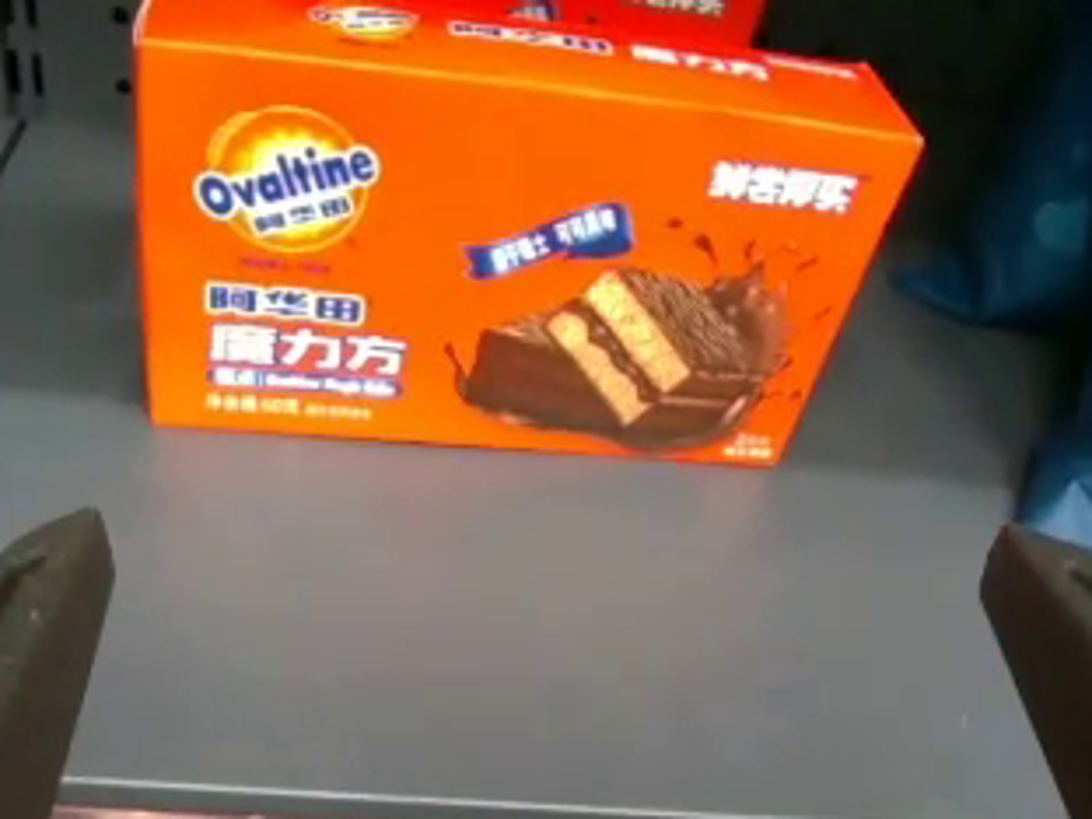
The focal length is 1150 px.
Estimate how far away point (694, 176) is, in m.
0.269
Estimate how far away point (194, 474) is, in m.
0.295
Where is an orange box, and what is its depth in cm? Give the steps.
Pixel: (505, 225)
Edge pixels: (140, 198), (873, 248)
Size in the image = √((873 − 140)² + (248 − 198)²) = 735 px
Physical size ≈ 17.7 cm
Distance = focal length × physical size ÷ size in the image = 1150 × 17.7 ÷ 735 = 27.7 cm
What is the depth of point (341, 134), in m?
0.253
